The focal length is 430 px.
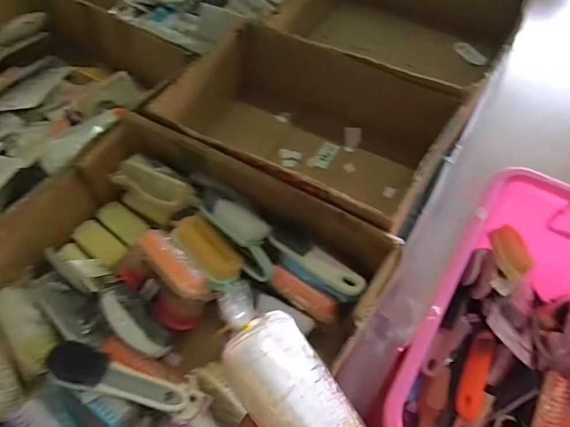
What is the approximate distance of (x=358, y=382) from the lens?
3.331 feet

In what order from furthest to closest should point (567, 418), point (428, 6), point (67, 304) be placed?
point (428, 6), point (567, 418), point (67, 304)

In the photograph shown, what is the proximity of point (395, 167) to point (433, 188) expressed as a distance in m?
0.082

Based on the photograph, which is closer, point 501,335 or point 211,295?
point 211,295

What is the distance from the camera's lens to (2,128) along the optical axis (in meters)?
0.745

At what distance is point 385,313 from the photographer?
1.182 metres

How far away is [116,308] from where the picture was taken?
603 mm

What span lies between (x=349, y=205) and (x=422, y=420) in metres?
0.414

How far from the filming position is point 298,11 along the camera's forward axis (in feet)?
3.050

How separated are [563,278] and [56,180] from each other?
3.108 feet

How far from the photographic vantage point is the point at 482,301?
29.78 inches

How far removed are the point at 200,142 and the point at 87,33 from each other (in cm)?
48.0

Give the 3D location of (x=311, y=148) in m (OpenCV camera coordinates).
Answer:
(0.052, -0.131, 0.859)

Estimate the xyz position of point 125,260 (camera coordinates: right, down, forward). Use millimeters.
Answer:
(-248, 73, 667)

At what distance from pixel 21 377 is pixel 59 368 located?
0.339ft

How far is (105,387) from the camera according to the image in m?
0.538

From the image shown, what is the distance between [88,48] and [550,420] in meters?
1.149

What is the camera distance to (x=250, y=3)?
3.270 ft

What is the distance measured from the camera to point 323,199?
0.603m

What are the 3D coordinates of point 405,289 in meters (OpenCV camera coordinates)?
(0.337, 0.212, 1.199)

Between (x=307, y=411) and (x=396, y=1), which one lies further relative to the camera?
(x=396, y=1)

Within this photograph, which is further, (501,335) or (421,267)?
(421,267)

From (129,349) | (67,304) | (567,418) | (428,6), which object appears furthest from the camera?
(428,6)
